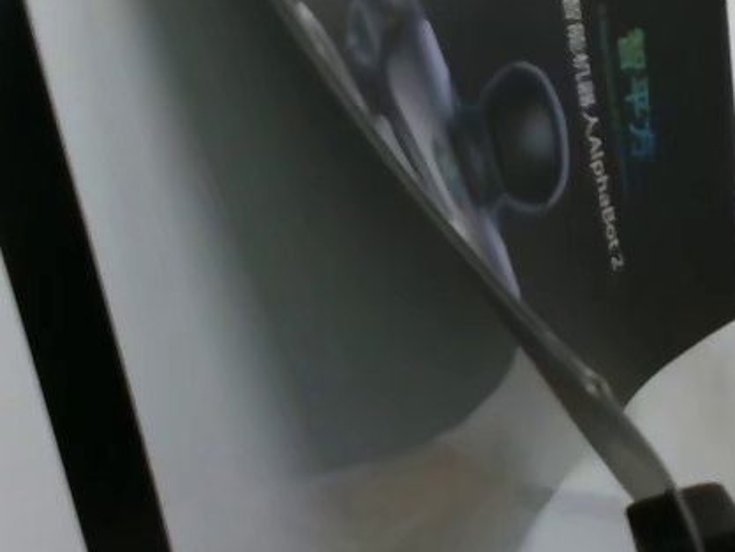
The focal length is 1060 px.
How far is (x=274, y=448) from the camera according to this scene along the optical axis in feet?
0.685

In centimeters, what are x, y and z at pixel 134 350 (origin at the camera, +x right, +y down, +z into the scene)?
(-3.8, 1.2, 17.6)

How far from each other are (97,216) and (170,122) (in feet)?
0.084

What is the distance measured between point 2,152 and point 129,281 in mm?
31

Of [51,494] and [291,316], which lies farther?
[291,316]

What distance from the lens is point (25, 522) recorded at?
0.501 ft

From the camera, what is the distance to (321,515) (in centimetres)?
22.2

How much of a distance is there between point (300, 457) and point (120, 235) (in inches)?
2.58

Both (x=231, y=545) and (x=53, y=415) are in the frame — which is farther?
(x=231, y=545)

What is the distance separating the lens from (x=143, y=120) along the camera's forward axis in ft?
0.596

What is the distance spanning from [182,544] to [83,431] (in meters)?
0.031

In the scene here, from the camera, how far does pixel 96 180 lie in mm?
170

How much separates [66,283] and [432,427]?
125 millimetres

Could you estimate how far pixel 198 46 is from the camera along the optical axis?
19.4 centimetres

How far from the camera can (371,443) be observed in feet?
0.788

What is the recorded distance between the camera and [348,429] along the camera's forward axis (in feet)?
0.761

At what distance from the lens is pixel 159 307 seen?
182 millimetres

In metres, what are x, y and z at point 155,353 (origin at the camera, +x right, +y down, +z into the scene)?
(-0.035, 0.013, 0.180)

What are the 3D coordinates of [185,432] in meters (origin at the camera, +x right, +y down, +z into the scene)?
(-0.032, 0.027, 0.186)

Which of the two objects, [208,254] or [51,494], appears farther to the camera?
[208,254]
